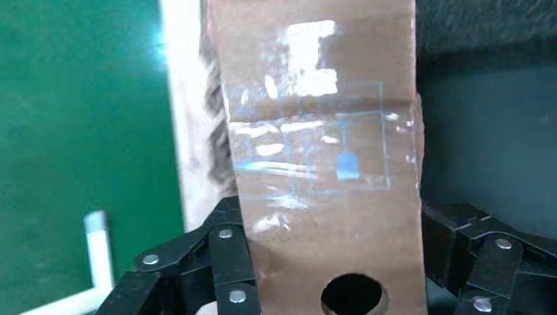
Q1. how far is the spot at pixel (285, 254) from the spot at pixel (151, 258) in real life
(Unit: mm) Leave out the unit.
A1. 39

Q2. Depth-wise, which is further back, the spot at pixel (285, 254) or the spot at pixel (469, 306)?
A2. spot at pixel (285, 254)

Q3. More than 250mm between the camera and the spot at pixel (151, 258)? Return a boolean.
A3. false

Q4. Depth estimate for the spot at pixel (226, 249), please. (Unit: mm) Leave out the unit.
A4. 114

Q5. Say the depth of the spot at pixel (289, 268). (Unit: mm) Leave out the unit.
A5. 123

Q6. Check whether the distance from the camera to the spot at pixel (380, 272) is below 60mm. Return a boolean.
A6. false

